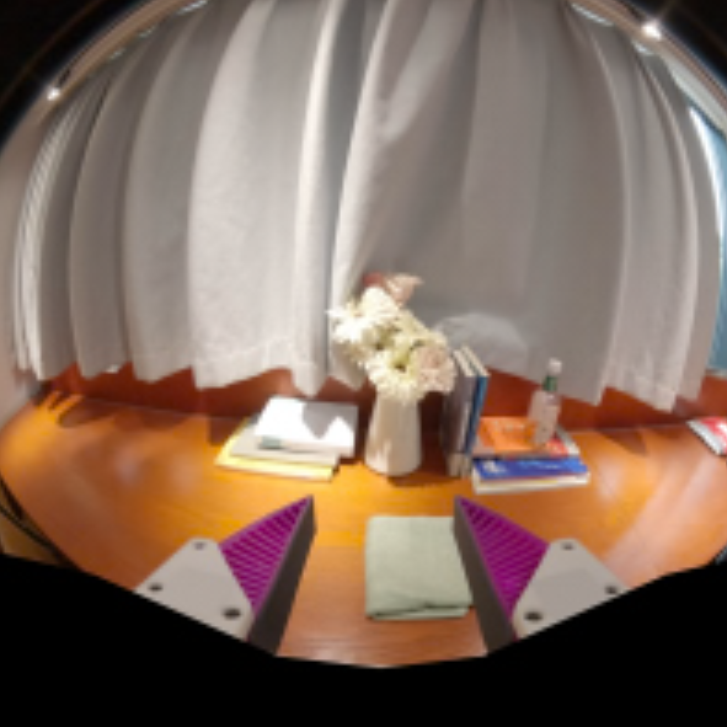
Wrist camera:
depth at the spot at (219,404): 33 inches
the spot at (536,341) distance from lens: 27 inches
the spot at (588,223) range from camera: 20 inches
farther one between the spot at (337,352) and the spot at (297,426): The spot at (297,426)
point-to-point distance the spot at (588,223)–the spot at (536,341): 12 inches
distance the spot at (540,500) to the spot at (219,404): 33 inches
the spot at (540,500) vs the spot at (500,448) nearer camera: The spot at (540,500)
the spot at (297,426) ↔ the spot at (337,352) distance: 8 inches
